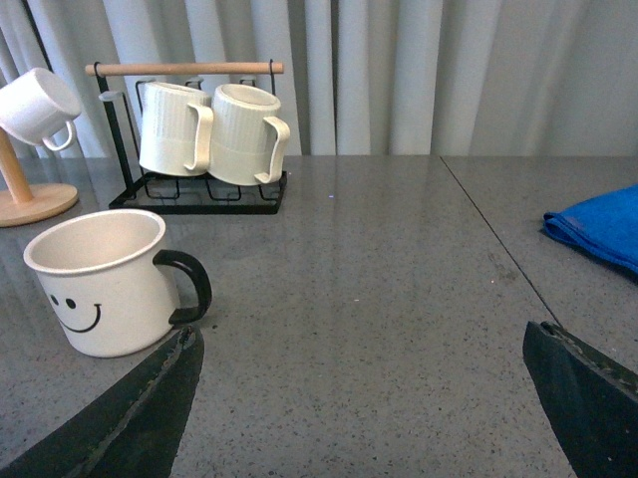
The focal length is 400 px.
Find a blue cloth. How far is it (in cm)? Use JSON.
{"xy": [601, 224], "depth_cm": 43.0}
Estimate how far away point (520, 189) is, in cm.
58.0
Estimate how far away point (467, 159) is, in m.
0.700
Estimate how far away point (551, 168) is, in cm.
65.5
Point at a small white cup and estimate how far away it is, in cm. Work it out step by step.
Position in the image: (177, 114)
Edges: (173, 174), (179, 86)
Apparent size = √((179 − 173)² + (174 − 86)²) = 88 px
Actual size ≈ 10.0 cm
Distance = focal length × actual size / apparent size = 400 × 10.0 / 88 = 45.5 cm
